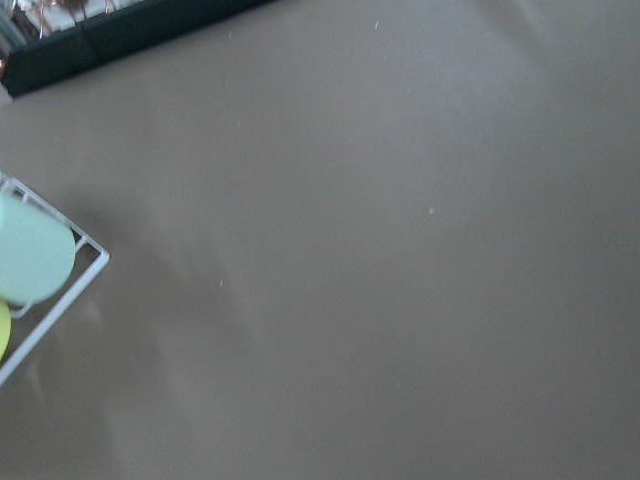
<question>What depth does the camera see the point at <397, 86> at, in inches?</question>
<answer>21.5 inches.</answer>
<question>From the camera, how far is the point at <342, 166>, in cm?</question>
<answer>51.8 centimetres.</answer>
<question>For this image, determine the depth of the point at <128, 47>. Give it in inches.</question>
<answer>22.0 inches.</answer>
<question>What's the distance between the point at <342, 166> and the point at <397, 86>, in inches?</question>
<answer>4.3 inches.</answer>
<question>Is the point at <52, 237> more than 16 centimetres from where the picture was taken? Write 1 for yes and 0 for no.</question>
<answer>1</answer>
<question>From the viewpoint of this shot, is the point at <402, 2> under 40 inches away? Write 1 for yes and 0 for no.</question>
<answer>1</answer>
